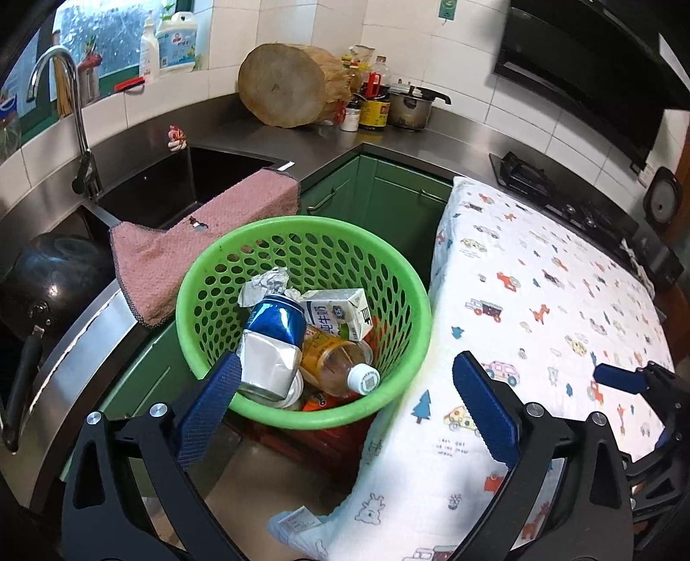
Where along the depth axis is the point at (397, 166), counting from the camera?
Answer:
75.0 centimetres.
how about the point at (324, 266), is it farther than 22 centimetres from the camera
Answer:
Yes.
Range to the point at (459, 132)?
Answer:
Somewhere near 100.9 centimetres.
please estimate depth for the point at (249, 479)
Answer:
Maybe 65.6 centimetres.
